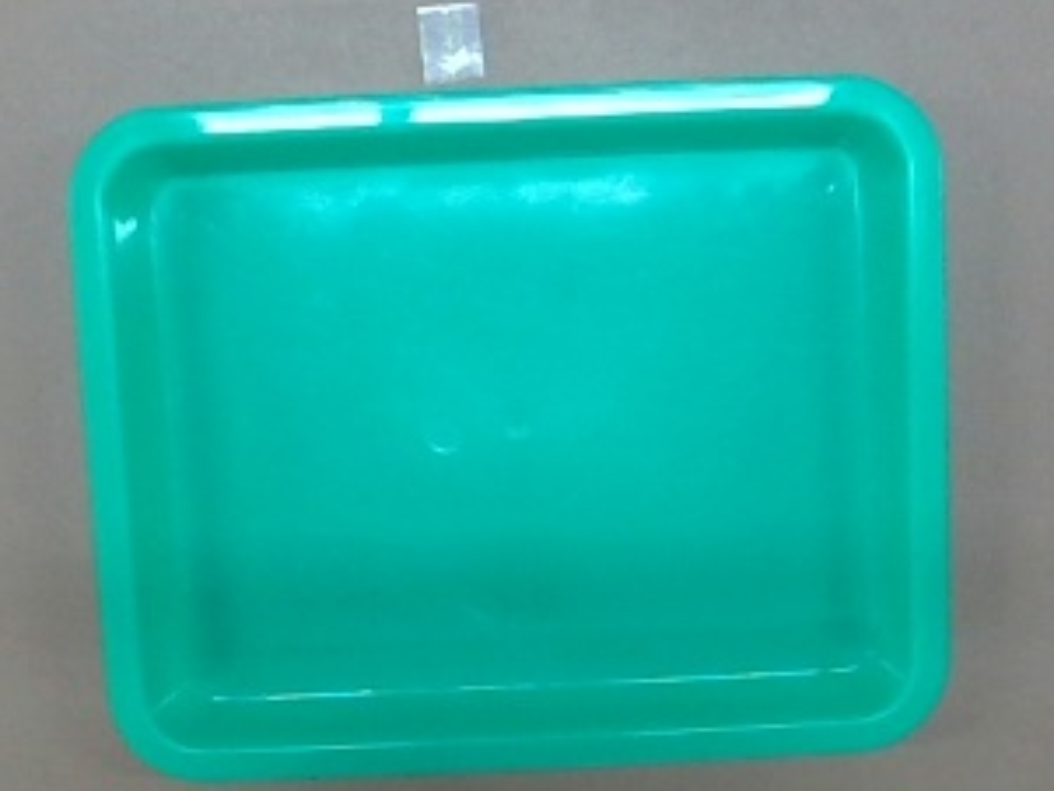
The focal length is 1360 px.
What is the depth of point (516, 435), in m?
0.549
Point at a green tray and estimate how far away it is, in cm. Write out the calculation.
Pixel: (505, 442)
Edge pixels: (90, 448), (951, 406)
Apparent size = sqrt((951 - 90)**2 + (448 - 406)**2) = 862 px
Physical size ~ 33.0 cm
Distance from the camera = focal length * physical size / apparent size = 1360 * 33.0 / 862 = 52.1 cm
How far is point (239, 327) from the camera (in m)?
0.542
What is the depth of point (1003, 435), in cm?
55.3
